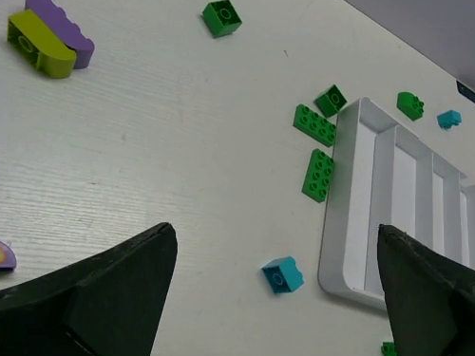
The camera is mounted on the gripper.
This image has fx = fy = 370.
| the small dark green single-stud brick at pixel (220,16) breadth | 3.7 centimetres |
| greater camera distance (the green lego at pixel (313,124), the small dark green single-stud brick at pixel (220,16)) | the green lego |
